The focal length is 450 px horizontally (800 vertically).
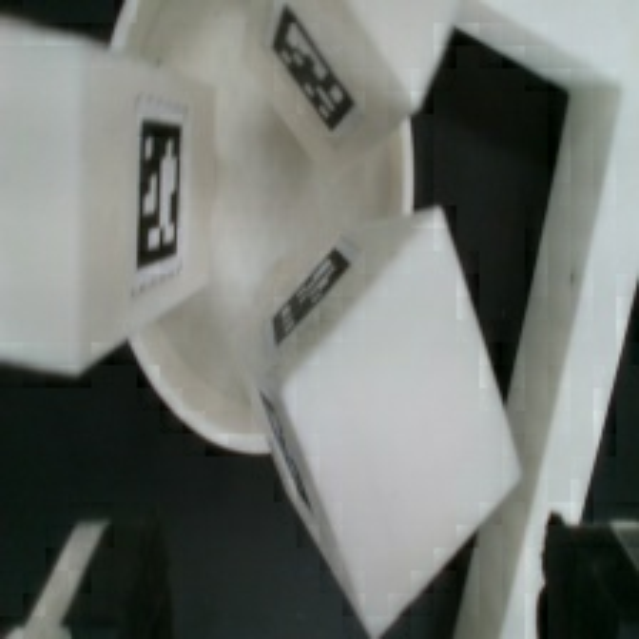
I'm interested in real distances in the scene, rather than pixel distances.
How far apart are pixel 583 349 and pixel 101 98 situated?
0.511ft

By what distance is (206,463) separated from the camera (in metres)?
0.184

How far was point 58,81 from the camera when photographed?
0.079 meters

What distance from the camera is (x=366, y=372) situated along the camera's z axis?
3.32 inches

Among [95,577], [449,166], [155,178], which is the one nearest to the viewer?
[95,577]

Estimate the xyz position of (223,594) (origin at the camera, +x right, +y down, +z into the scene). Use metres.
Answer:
(-0.043, 0.067, 0.192)

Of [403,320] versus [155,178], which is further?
[155,178]

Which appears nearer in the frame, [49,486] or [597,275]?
[597,275]

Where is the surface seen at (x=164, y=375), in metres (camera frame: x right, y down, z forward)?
(-0.054, 0.011, 0.152)

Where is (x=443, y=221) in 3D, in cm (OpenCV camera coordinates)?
(2.2, -1.0, 8.3)

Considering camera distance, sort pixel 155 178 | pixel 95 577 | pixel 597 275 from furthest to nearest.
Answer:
1. pixel 597 275
2. pixel 155 178
3. pixel 95 577

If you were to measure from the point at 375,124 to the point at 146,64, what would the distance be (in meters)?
0.052

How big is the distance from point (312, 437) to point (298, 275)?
0.177 feet

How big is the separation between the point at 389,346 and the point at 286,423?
0.022 m

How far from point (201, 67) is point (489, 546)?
0.157m

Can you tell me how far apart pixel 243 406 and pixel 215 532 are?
1.68 inches

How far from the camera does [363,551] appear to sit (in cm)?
8.8

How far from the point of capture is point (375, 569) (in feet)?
0.291

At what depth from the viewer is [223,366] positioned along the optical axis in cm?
17.0

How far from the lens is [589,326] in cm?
15.9

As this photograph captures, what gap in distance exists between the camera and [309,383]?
0.083 meters

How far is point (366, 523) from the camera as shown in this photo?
0.088m
